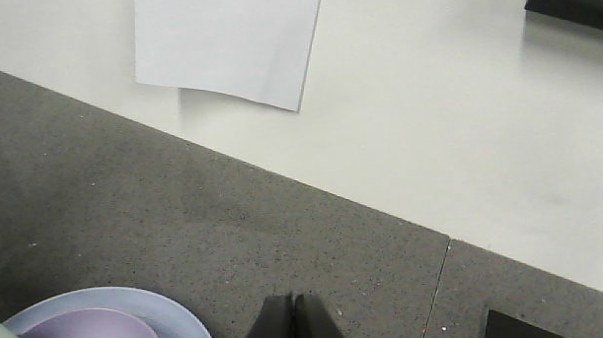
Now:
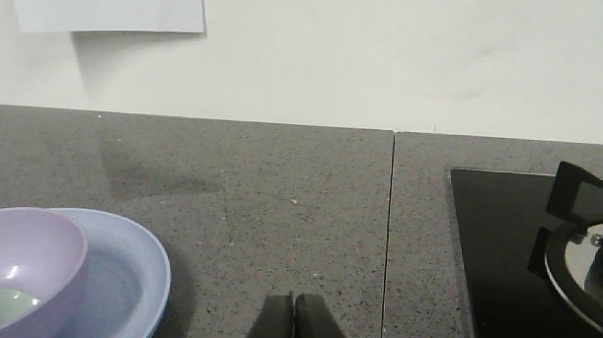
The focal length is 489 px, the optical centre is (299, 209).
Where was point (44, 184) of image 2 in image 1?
[134, 235]
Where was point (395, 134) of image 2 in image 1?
[450, 242]
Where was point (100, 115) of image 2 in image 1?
[189, 149]
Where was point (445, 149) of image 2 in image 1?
[492, 274]
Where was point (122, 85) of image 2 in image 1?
[214, 128]
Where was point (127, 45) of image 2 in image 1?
[226, 99]
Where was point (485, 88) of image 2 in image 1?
[546, 231]
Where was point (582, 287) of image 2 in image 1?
out of view
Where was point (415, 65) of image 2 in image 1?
[485, 193]
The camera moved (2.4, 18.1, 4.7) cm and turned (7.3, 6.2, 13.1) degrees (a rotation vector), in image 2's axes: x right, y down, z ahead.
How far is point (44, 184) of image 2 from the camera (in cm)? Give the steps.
Match in image 1: (134, 235)
Lens distortion: small
Without the rotation = (134, 235) rotated by (-7.3, -6.2, -13.1) degrees = (87, 346)
Disparity in y = 346 − 184 = 162 px
Pixels from centre = 346 − 209 = 137 px
Depth = (focal length × move down − pixels from centre × move ahead) ÷ disparity = (489 × 18.1 − 137 × 4.7) ÷ 162 = (8850.9 − 643.9) ÷ 162 = 8207 ÷ 162 = 50.7 cm
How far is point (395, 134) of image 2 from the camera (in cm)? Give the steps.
Match in image 1: (450, 242)
Lens distortion: small
Without the rotation = (450, 242) rotated by (-7.3, -6.2, -13.1) degrees = (406, 274)
Disparity in y = 274 − 134 = 140 px
Pixels from centre = 274 − 209 = 65 px
Depth = (focal length × move down − pixels from centre × move ahead) ÷ disparity = (489 × 18.1 − 65 × 4.7) ÷ 140 = (8850.9 − 305.5) ÷ 140 = 8545.4 ÷ 140 = 61.0 cm
